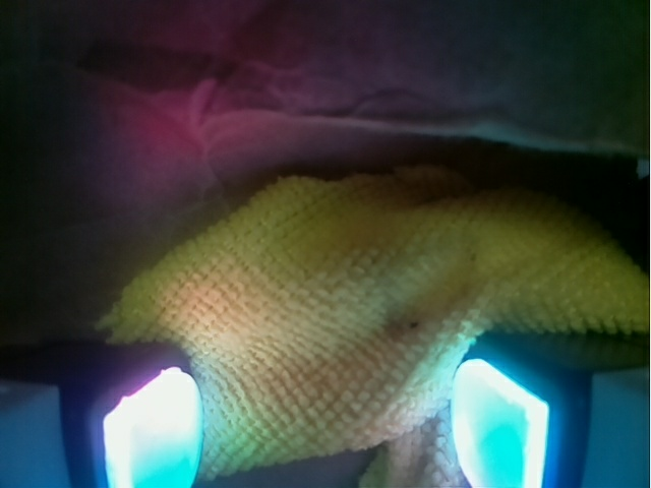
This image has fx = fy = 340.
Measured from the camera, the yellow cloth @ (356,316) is 7.5 centimetres away.
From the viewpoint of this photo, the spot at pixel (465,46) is 7.1 centimetres away.
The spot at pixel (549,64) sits 7.0 centimetres from the camera.
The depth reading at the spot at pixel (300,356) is 7.5 centimetres.
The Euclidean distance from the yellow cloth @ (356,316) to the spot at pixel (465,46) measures 6.5 centimetres.
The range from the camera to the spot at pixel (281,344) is 7.5 centimetres.
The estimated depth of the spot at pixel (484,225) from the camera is 7.5 centimetres.
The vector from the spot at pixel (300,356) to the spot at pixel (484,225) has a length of 5.1 centimetres.
